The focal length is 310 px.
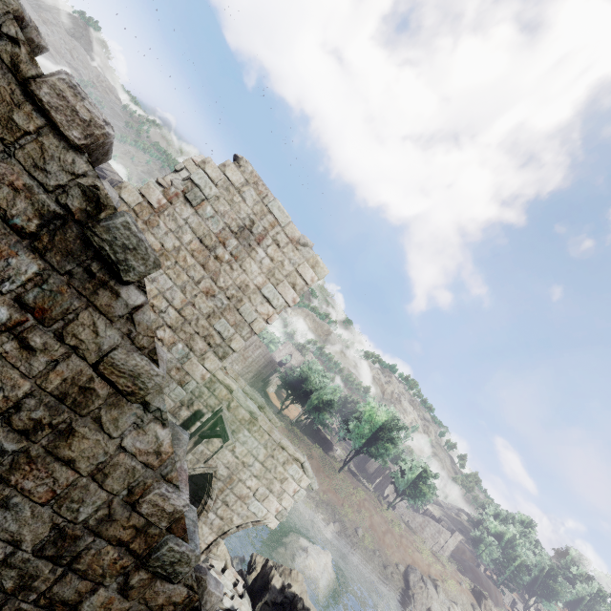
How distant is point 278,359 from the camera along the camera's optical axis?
66.4m

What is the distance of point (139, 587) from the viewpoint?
4.16 m

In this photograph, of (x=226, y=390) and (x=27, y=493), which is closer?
(x=27, y=493)

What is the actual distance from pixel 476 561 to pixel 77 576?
83.9 m

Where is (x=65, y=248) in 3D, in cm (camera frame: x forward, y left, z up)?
(315, 248, 59)

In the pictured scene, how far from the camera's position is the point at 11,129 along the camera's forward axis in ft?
9.34

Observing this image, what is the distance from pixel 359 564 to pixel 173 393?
1494 inches

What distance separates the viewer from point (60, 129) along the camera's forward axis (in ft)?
9.64

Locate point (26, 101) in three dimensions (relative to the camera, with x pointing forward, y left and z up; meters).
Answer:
(2.86, 2.61, 1.91)

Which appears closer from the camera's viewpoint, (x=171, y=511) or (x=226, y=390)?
(x=171, y=511)

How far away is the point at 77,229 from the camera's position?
10.4 ft

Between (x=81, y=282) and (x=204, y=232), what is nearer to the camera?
(x=81, y=282)

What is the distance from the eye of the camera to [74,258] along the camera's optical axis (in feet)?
10.5

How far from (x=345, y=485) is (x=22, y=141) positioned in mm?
47711

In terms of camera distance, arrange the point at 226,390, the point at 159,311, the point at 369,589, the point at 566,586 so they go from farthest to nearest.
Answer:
the point at 566,586, the point at 369,589, the point at 226,390, the point at 159,311

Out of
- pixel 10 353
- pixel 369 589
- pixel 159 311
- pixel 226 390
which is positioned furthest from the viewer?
pixel 369 589

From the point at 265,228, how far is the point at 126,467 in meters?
6.68

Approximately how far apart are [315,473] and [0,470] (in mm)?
42823

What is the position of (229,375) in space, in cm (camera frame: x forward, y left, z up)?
(1305, 324, -300)

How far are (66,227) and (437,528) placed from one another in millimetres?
67172

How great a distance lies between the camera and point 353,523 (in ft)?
126

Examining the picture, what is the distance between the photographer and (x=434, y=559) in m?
43.1

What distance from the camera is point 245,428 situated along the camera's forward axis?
1017 cm
